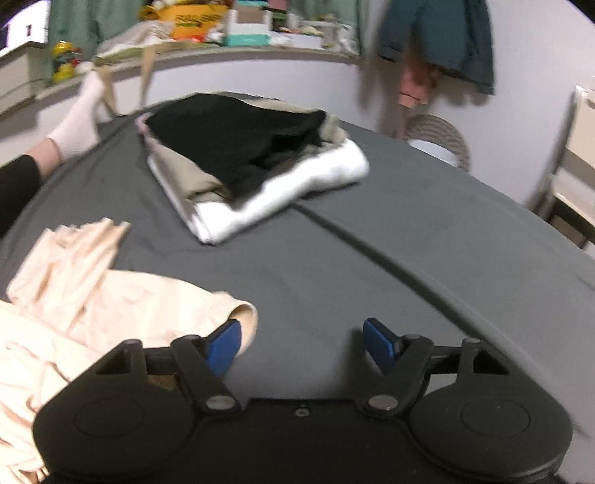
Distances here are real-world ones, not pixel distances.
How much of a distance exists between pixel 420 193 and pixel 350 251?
0.135 meters

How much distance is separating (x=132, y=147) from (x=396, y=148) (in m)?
0.426

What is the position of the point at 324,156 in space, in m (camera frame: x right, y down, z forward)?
(0.019, -0.100, 0.255)

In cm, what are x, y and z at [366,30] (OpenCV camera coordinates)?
(28.0, -103.9, 90.1)

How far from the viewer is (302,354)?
146 mm

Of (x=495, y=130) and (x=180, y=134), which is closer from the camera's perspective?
(x=180, y=134)

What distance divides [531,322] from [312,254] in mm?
189

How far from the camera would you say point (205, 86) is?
0.679m

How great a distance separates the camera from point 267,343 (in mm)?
150

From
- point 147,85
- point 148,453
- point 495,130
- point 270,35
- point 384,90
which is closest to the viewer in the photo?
point 148,453

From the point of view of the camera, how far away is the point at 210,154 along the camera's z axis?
19.2 centimetres

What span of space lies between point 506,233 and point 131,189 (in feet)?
1.405

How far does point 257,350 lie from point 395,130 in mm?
1571

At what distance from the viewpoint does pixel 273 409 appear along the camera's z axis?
0.054 m

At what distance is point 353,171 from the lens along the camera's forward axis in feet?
0.920

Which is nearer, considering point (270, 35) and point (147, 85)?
point (147, 85)

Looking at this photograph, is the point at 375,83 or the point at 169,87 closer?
the point at 169,87

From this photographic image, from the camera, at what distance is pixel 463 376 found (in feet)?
0.198

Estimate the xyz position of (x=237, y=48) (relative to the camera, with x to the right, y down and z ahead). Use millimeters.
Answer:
(-211, -660, 656)

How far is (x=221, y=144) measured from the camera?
192 mm

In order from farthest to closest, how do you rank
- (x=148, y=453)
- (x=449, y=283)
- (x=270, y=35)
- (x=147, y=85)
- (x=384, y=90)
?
(x=384, y=90), (x=270, y=35), (x=147, y=85), (x=449, y=283), (x=148, y=453)

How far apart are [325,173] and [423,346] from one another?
0.211 m

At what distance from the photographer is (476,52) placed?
30.43 inches
